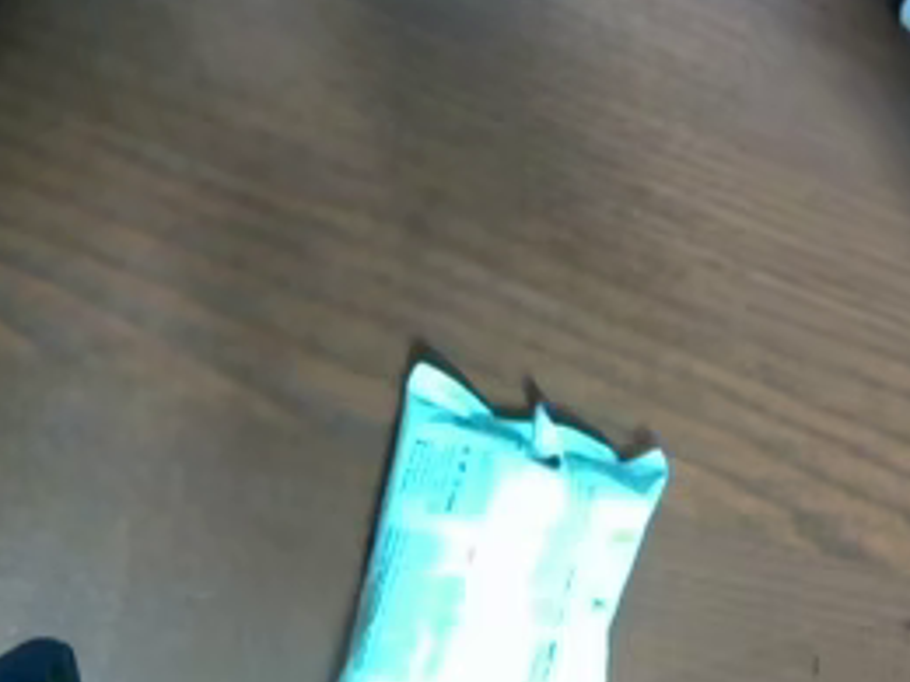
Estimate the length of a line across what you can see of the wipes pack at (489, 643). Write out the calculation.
Physical size ≈ 7.1 cm
Edge pixels: (360, 604), (605, 679)
Apparent size = √((605 − 360)² + (679 − 604)²) = 256 px
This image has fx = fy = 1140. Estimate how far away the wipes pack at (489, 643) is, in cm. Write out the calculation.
Distance from the camera = focal length × physical size / apparent size = 1140 × 7.1 / 256 = 31.6 cm
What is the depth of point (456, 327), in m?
0.360
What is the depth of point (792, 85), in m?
0.425
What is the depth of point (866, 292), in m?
0.412
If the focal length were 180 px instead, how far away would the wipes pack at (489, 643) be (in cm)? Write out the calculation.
Distance from the camera = focal length × physical size / apparent size = 180 × 7.1 / 256 = 5.0 cm
